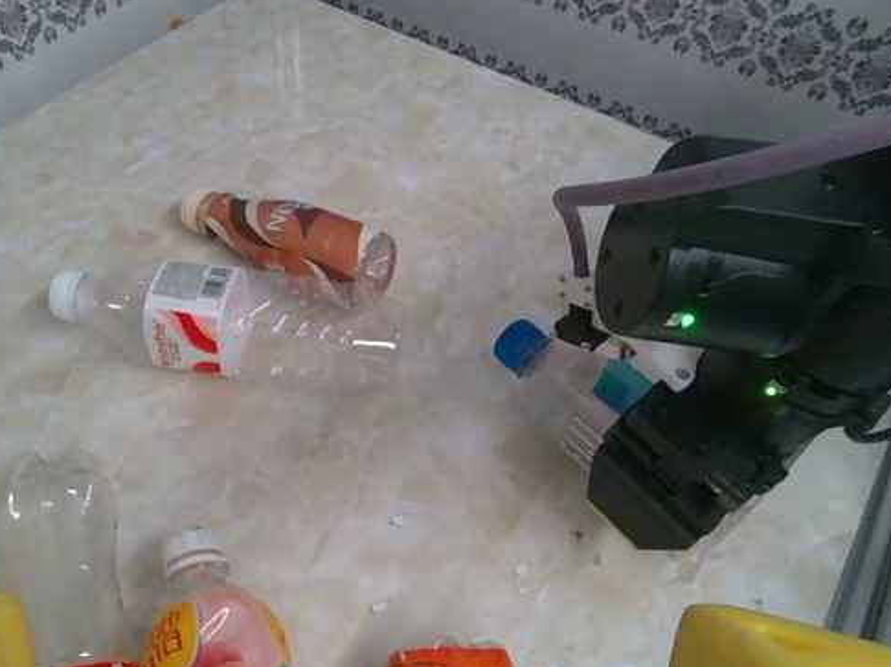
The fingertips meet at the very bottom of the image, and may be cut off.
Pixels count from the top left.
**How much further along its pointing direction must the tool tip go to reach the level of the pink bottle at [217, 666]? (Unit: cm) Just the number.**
14.9

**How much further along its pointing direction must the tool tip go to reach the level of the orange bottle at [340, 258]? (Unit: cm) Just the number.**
37.5

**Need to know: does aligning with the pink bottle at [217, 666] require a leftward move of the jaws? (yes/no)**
Yes.

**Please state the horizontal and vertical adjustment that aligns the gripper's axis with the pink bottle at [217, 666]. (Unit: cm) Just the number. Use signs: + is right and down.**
-5.6, 17.2

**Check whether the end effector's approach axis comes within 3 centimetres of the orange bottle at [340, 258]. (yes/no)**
No.

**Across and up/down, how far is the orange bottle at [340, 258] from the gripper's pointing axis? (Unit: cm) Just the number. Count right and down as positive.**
-0.7, 6.4

